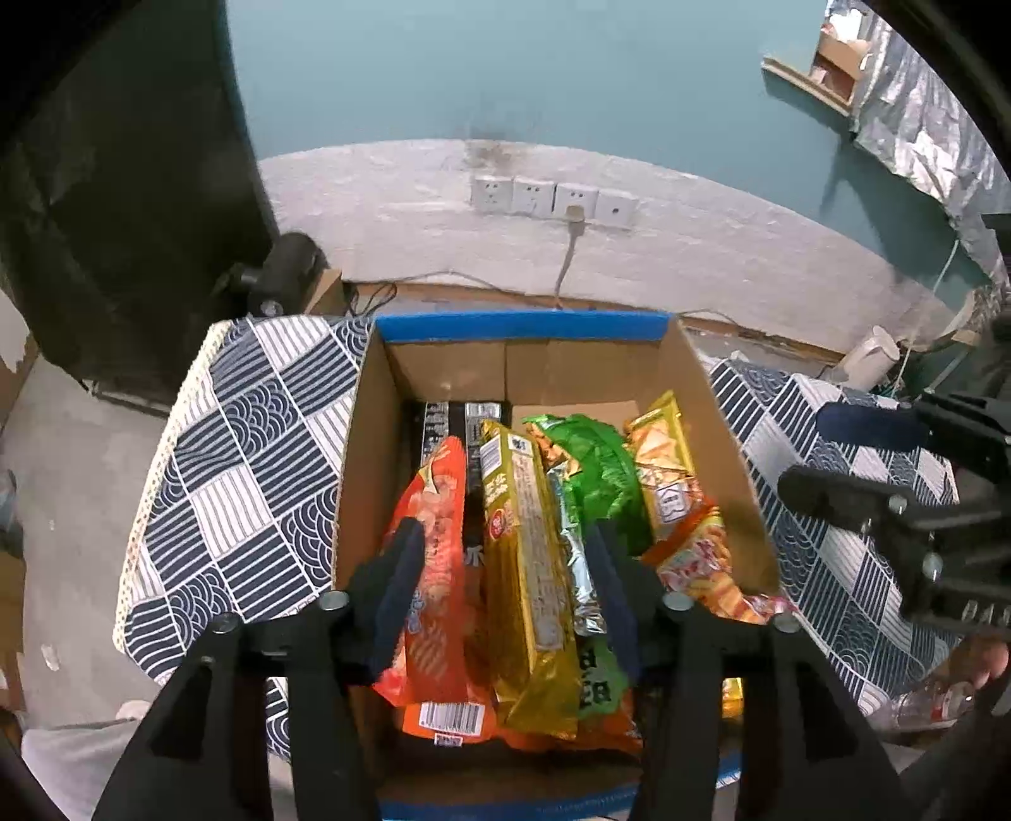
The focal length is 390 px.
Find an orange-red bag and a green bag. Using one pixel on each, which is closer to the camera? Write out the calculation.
Orange-red bag: at (436, 569), depth: about 16.8 cm
Green bag: at (594, 468), depth: about 26.4 cm
Depths: 16.8 < 26.4
Answer: orange-red bag
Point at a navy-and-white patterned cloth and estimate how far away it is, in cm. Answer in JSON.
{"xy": [253, 474], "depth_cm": 30.5}
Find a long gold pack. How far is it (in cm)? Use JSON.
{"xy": [525, 569], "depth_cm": 19.1}
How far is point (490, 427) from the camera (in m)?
0.290
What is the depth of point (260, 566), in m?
0.266
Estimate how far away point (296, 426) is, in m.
0.332
